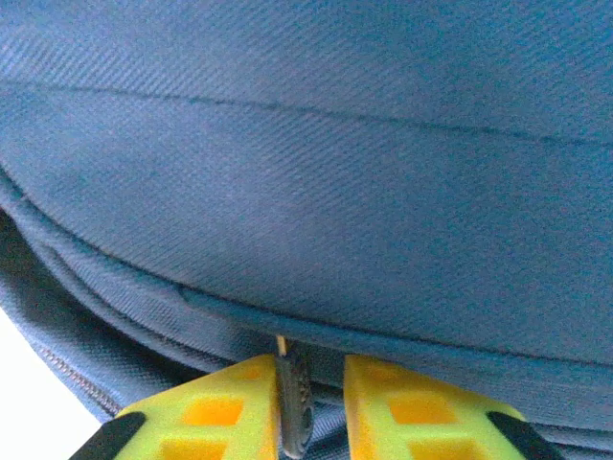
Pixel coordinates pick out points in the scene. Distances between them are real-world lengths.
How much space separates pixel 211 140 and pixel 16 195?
0.145ft

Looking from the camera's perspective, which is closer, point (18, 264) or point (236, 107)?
point (236, 107)

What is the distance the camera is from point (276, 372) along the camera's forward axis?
0.261 ft

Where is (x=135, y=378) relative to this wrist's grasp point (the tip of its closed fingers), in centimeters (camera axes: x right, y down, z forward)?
(-4.5, 0.2, 0.1)

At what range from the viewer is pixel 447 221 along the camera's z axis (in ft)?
0.21

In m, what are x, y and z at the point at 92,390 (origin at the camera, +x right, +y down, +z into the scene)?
(-0.057, 0.042, 0.099)

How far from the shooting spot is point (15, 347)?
159mm

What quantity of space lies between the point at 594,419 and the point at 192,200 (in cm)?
9.8

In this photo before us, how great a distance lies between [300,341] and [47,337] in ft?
0.21

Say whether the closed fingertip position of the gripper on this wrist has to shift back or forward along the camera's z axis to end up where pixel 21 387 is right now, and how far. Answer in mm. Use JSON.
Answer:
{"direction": "forward", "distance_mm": 68}

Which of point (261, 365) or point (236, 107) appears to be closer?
point (236, 107)

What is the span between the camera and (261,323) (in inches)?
3.03

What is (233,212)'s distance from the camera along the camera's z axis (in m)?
0.07

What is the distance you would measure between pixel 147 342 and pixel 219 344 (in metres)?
0.02

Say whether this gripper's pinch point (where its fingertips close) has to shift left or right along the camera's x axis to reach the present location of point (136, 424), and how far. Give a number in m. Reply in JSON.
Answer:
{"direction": "left", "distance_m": 0.029}

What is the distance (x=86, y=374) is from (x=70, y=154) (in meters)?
0.06

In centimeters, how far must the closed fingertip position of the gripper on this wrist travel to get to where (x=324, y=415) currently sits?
1.1

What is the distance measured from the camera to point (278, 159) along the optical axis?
0.205 ft

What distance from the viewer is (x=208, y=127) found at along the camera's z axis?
0.06 metres

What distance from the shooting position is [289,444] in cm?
8.1

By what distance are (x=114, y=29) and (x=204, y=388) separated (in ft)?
0.21

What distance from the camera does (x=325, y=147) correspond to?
0.06 meters

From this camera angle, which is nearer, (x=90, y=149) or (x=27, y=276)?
(x=90, y=149)

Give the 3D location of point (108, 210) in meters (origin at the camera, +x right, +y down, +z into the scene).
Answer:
(-0.039, -0.005, 0.072)

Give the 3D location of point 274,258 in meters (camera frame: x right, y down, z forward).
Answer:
(-0.006, 0.005, 0.071)
